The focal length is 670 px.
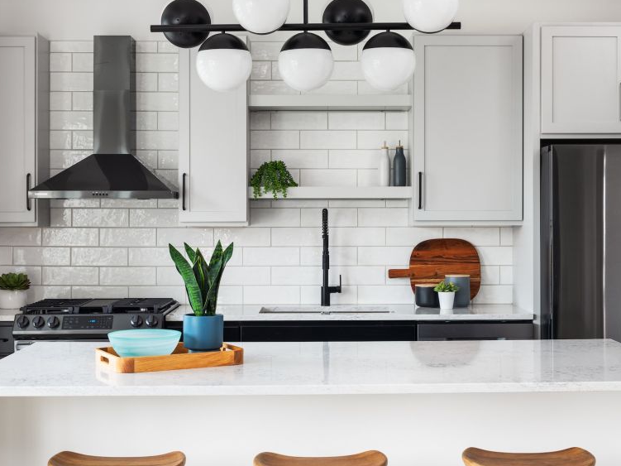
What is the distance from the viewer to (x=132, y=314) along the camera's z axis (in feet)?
12.2

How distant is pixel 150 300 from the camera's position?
4.04 m

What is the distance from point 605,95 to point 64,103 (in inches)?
128

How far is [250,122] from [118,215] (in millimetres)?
1031

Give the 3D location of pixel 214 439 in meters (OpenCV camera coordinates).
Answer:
(-0.33, 0.72, 2.34)

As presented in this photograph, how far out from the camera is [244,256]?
4.34m

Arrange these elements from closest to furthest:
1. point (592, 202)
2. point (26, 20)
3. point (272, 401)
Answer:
point (272, 401)
point (592, 202)
point (26, 20)

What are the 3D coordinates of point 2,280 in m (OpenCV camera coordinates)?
(-1.85, 0.28, 4.10)

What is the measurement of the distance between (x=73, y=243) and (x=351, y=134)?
6.28 ft

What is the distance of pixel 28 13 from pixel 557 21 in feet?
10.9

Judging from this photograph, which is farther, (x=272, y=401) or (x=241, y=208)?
(x=241, y=208)

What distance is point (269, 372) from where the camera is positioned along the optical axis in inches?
85.1

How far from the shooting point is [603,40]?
370 cm

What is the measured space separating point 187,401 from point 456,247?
8.01 feet

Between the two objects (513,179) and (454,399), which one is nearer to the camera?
(454,399)

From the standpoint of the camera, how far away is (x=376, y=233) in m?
4.34

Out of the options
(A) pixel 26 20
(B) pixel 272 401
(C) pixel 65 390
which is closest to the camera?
(C) pixel 65 390

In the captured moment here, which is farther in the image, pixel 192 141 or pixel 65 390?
pixel 192 141

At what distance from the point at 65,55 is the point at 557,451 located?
367 cm

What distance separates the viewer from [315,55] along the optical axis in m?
2.19

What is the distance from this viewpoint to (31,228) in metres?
4.33

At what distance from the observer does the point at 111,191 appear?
150 inches

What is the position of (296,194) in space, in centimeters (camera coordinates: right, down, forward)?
(-8, -23, 401)
